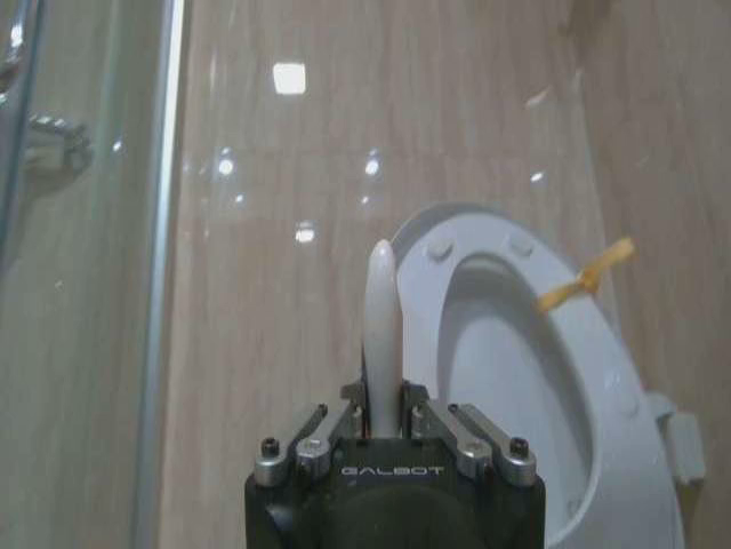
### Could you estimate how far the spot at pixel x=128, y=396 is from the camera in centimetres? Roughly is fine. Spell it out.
Sixty-nine centimetres.

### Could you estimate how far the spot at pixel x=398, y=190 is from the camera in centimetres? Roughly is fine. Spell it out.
Ninety-three centimetres.

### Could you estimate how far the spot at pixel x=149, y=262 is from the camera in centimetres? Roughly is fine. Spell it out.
Seventy-six centimetres.

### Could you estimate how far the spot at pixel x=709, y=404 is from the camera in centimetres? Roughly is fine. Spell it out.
Sixty-nine centimetres.

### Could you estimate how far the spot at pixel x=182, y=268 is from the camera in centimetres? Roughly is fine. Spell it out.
Eighty-three centimetres.

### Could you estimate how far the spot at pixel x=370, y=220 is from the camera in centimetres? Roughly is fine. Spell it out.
Ninety-one centimetres.

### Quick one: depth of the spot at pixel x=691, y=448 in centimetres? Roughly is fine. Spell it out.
Seventy centimetres.

